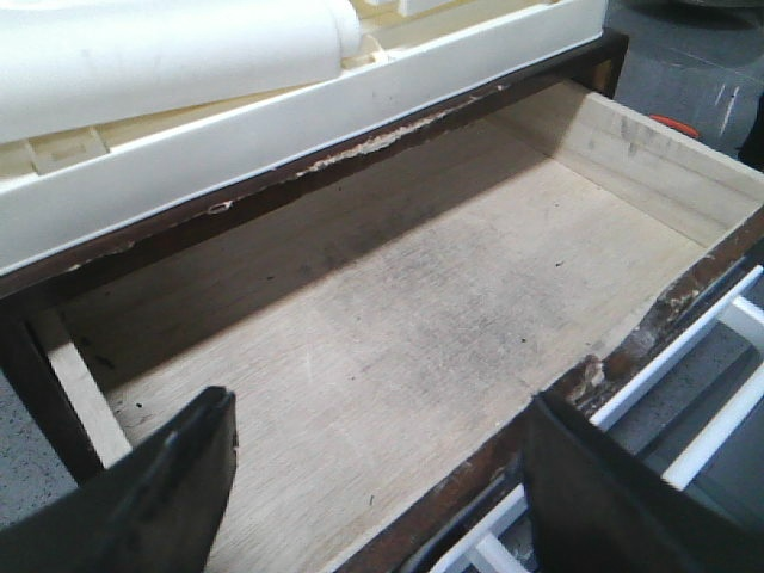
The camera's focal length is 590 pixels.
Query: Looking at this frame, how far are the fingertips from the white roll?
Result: 13.5 centimeters.
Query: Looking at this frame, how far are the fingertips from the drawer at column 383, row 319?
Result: 17.0 centimeters.
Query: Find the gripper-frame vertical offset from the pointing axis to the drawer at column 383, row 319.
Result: Down 5.4 centimeters.
